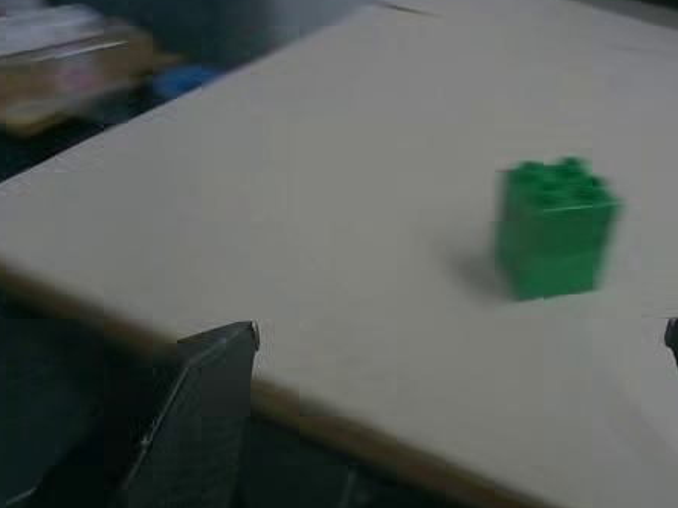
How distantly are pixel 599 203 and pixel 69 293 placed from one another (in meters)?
0.195

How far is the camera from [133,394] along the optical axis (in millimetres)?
73

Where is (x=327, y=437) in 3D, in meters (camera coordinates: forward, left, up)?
(0.185, 0.003, -0.057)

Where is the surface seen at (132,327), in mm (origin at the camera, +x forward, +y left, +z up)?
(222, 74, -27)

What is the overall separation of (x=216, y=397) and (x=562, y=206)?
140mm

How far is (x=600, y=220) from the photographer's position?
187 millimetres

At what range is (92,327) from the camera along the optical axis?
0.776ft

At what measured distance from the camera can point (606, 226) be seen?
7.45 inches

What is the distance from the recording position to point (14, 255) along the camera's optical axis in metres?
0.258

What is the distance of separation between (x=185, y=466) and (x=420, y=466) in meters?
0.112

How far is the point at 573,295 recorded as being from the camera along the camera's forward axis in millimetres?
206

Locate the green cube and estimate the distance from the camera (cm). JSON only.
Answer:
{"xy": [556, 229], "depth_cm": 18.7}

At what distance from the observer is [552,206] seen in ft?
0.616

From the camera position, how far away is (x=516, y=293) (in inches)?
8.15
